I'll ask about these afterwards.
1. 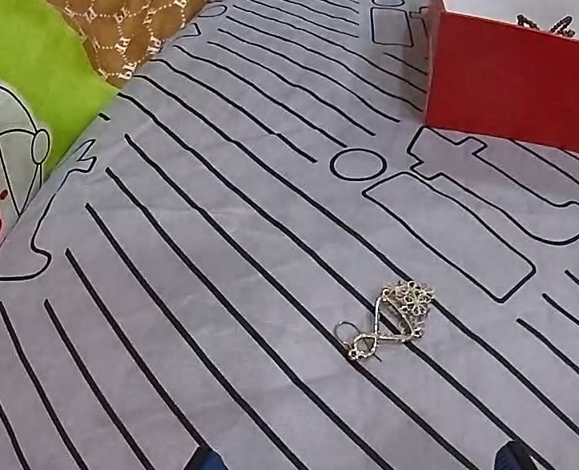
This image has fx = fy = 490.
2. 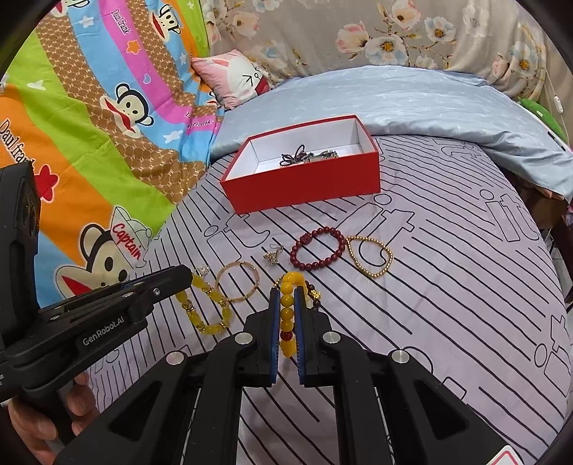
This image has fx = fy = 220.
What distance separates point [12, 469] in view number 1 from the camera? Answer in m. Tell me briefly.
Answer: It's about 0.137 meters away.
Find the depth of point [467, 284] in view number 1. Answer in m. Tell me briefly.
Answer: 0.178 meters, roughly.
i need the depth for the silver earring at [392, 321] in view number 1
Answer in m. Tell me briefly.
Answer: It's roughly 0.169 meters from the lens.
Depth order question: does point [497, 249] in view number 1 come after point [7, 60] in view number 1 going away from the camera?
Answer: no
